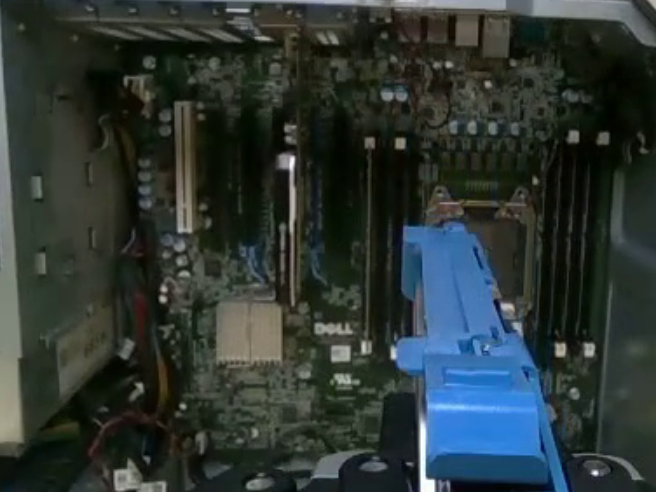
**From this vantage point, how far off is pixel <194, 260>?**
0.490 meters

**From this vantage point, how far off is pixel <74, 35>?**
0.390 meters

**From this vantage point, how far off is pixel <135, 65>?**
0.463 meters

